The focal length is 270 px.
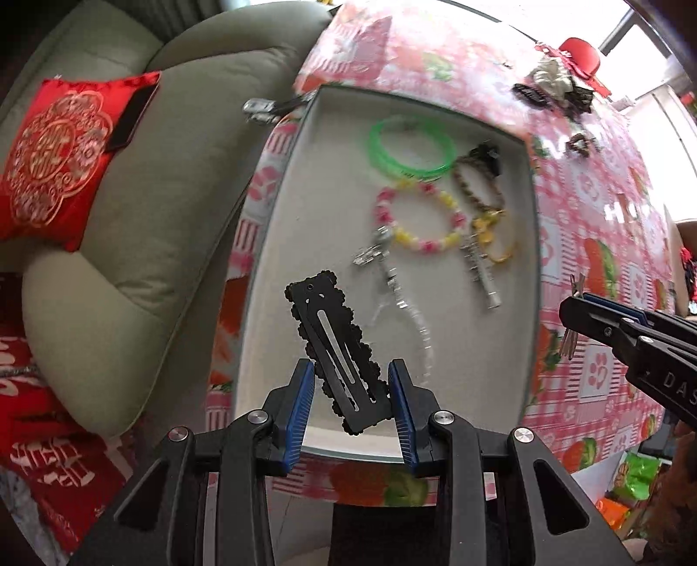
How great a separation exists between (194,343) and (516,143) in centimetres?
54.9

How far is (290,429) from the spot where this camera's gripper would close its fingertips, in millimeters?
61

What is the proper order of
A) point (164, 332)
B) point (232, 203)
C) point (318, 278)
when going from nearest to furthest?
point (318, 278)
point (164, 332)
point (232, 203)

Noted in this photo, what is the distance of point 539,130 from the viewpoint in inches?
9.56

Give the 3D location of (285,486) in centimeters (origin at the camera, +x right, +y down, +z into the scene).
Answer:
(-5.4, 15.5, 17.5)

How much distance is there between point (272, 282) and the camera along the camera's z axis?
0.192 meters

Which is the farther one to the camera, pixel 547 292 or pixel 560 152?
pixel 560 152

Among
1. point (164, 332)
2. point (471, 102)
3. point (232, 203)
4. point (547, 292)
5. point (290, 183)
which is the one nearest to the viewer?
point (290, 183)

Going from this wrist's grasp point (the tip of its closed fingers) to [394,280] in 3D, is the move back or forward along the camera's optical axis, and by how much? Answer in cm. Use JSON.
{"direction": "forward", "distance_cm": 6.7}

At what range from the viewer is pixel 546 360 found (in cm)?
20.4

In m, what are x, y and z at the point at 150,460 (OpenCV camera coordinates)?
(-0.056, 0.045, 0.048)

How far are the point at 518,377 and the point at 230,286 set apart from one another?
0.233 m

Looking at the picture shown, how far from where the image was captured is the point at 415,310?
197 mm

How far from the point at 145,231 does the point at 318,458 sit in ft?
1.197

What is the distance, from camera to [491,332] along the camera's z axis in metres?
0.199

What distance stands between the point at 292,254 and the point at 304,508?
831 millimetres

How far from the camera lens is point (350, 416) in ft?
0.387

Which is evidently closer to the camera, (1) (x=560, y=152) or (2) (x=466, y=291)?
(2) (x=466, y=291)

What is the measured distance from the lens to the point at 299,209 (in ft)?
0.665

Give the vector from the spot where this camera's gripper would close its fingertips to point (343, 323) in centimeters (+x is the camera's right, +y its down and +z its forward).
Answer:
(-0.3, -2.2, 0.2)

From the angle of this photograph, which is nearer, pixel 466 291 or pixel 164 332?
pixel 466 291

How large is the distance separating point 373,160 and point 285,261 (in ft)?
0.378

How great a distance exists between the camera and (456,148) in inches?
8.59

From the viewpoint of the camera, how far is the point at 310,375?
0.349 ft

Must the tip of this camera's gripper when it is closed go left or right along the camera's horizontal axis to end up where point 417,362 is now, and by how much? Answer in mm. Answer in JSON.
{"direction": "right", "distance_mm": 50}

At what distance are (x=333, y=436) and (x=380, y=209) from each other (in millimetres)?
176

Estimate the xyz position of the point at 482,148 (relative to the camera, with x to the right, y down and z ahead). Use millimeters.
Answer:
(126, -142, 207)
